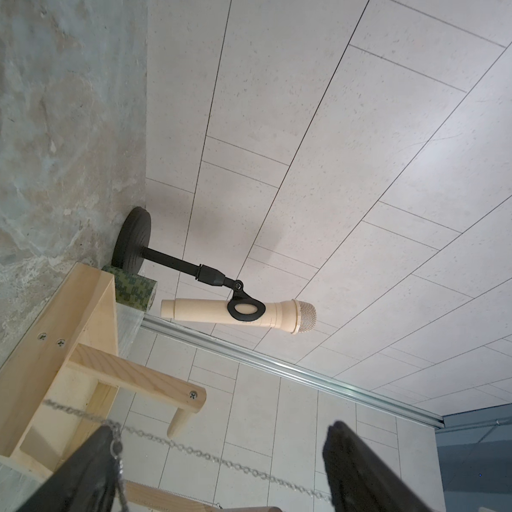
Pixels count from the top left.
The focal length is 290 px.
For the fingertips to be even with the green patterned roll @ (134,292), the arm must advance 227 millimeters.
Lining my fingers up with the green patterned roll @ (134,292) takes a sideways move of 103 millimeters left.
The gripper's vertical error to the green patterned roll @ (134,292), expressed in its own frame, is 88 millimeters down.
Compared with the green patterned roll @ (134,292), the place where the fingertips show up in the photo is lower.
